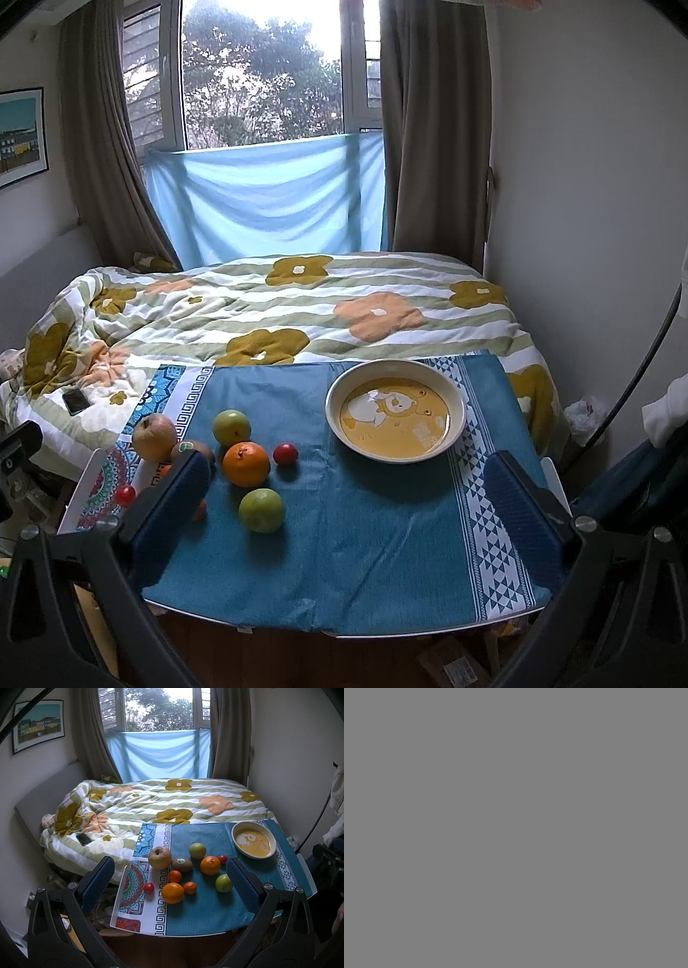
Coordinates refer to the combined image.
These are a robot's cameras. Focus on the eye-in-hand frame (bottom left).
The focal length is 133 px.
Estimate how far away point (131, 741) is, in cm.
140.9
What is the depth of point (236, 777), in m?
1.52
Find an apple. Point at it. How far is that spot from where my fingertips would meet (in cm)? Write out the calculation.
Where the fingertips would meet: at (170, 854), depth ≈ 13.1 cm
Apple: at (159, 856), depth ≈ 36.0 cm
Ahead = object depth - fingertip depth = 36.0 - 13.1 = 22.9 cm
Right of the fingertips ≈ -3.2 cm
Down from the fingertips ≈ 7.0 cm
Distance = √(ahead² + right² + down²) = √(22.9² + (-3.2)² + 7.0²) = 24.2 cm
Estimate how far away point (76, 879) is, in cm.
80.9
